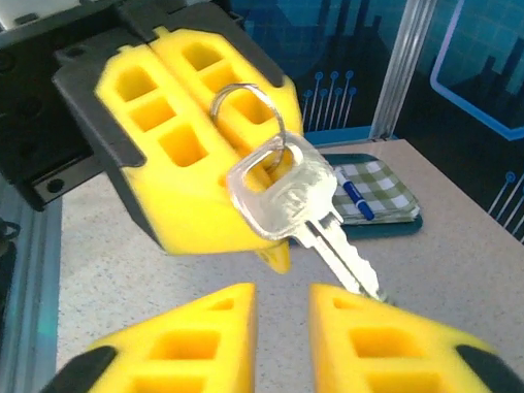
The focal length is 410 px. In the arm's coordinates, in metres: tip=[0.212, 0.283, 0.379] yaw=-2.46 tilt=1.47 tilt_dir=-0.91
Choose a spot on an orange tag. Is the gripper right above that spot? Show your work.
Orange tag: pixel (277, 258)
Where the gripper would land: below the picture
Gap right in the picture ~ 0.000 m
Gap up in the picture ~ 0.021 m
Picture right, in the arm's axes = (cos(yaw), sin(yaw)) = (cos(-2.46), sin(-2.46)) = (-0.777, -0.630)
Picture up, in the arm's axes = (-sin(yaw), cos(yaw)) = (0.630, -0.777)
Move = gap right * picture right + gap up * picture up = 0.000 * (-0.777, -0.630) + 0.021 * (0.630, -0.777) = (0.013, -0.016) m
Goal = tip + move = (0.212, 0.283) + (0.013, -0.016) = (0.225, 0.267) m
Length of the move = sqrt(0.013**2 + (-0.016)**2) = 0.021 m
Lined up (within 0.02 m)? 0.021 >= 0.02, so no
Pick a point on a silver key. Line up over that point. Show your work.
Silver key: pixel (291, 192)
Where the gripper would land: below the picture
Gap right in the picture ~ -0.001 m
Gap up in the picture ~ 0.013 m
Picture right, in the arm's axes = (cos(yaw), sin(yaw)) = (cos(-2.46), sin(-2.46)) = (-0.777, -0.630)
Picture up, in the arm's axes = (-sin(yaw), cos(yaw)) = (0.630, -0.777)
Move = gap right * picture right + gap up * picture up = -0.001 * (-0.777, -0.630) + 0.013 * (0.630, -0.777) = (0.009, -0.009) m
Goal = tip + move = (0.212, 0.283) + (0.009, -0.009) = (0.221, 0.274) m
Length of the move = sqrt(0.009**2 + (-0.009)**2) = 0.013 m
Lined up to begin with (within 0.02 m)? 0.013 < 0.02, so yes
